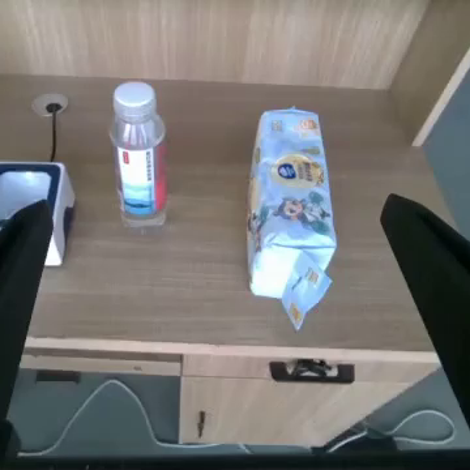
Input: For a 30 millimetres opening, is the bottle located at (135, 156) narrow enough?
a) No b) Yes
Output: a) No
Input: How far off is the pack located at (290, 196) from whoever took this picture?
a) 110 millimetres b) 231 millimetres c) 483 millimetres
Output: c) 483 millimetres
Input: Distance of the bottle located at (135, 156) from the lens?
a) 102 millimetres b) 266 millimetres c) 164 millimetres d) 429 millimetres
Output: d) 429 millimetres
